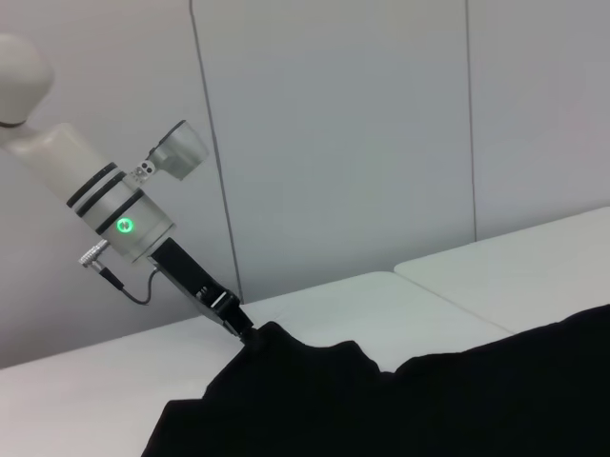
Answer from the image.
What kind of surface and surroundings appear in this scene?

There is a plain white tabletop in front of pale grey-white panels.

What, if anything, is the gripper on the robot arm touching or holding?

Its tip is at the raised edge of a piece of black material that looks like cloth.

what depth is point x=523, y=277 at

74.6 cm

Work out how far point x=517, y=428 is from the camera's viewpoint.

44.5 cm

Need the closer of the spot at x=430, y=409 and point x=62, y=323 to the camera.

the spot at x=430, y=409

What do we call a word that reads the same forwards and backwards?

A palindrome

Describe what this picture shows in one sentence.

A white and grey robot arm with a black gripper reaches down from the left to a dark, fabric-like item on a white table, with pale panels behind.

